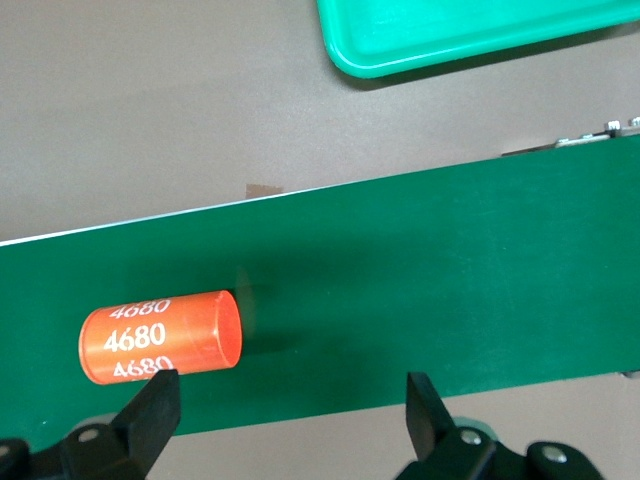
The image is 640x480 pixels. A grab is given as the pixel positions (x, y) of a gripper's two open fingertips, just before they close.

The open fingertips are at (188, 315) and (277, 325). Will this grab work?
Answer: No

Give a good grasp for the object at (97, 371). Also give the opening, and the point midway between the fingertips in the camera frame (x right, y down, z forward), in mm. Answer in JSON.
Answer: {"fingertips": [[159, 277], [179, 375]], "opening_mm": 63, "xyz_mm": [-93, 52, 235]}

